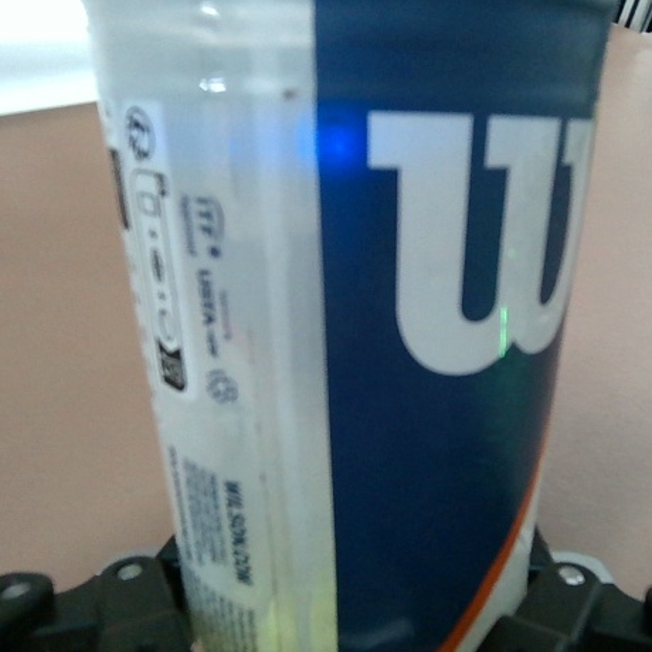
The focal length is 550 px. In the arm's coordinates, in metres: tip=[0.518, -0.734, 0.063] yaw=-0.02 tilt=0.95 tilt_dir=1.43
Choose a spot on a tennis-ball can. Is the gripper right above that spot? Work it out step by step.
Tennis-ball can: at (350, 158)
Going straight down, the gripper lands at: (348, 618)
Gap right in the image: about -0.016 m
Gap up in the image: about -0.021 m (measured parallel to the ground, though from here the point appears above the landing spot)
Image right, in the arm's axes = (cos(yaw), sin(yaw)) = (cos(-0.02), sin(-0.02)) = (1.000, -0.020)
Image up, in the arm's axes = (-sin(yaw), cos(yaw)) = (0.020, 1.000)
Move = gap right * image right + gap up * image up = -0.016 * (1.000, -0.020) + (-0.021) * (0.020, 1.000) = (-0.016, -0.021) m
New position = tip + move = (0.518, -0.734) + (-0.016, -0.021) = (0.502, -0.755) m
Length of the move = sqrt((-0.016)^2 + (-0.021)^2) = 0.026 m
Lined up (within 0.02 m)? 0.026 >= 0.02, so no
